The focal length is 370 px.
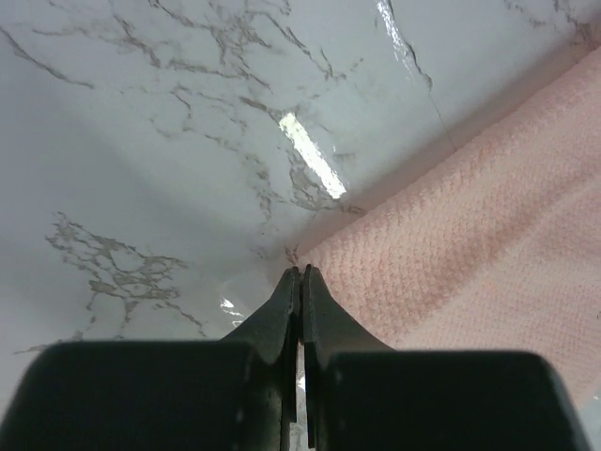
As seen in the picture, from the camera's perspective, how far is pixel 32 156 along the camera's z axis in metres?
0.121

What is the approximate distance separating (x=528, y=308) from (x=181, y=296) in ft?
0.640

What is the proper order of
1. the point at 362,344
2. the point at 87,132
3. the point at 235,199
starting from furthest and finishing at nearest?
the point at 235,199 → the point at 87,132 → the point at 362,344

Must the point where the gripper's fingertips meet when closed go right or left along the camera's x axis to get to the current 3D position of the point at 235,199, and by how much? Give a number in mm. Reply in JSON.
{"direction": "left", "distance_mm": 27}

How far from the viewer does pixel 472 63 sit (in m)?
0.169

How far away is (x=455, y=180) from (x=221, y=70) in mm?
113

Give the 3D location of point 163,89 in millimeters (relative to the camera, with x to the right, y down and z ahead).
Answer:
(-50, -48, 129)

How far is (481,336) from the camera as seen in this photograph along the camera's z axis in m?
0.208

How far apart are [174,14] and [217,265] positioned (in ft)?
0.307

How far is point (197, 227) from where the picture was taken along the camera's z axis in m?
0.147

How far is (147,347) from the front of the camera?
34 millimetres

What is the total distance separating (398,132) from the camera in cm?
16.6

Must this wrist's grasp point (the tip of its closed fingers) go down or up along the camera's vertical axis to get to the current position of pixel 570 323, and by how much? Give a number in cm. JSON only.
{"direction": "down", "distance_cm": 4.3}

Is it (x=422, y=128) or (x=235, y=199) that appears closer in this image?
(x=235, y=199)

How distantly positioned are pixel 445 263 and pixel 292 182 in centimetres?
8.6

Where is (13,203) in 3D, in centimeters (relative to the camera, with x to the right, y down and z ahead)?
(-9.9, -0.8, 12.3)

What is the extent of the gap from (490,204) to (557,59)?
0.082 metres

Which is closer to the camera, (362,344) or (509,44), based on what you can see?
(362,344)

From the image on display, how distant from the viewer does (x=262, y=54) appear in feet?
0.449

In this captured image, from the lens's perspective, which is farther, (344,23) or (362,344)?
(344,23)

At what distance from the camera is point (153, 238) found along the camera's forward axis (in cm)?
14.2

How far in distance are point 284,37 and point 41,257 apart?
0.393ft

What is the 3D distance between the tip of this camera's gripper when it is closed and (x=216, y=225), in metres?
0.040

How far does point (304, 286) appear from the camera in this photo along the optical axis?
122 mm

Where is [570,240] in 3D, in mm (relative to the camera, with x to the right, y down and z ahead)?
(154, 7, 212)

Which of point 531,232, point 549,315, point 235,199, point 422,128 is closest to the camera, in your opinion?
point 235,199

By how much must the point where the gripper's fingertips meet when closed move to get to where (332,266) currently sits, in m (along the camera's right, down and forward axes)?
(0.013, -0.002, 0.010)
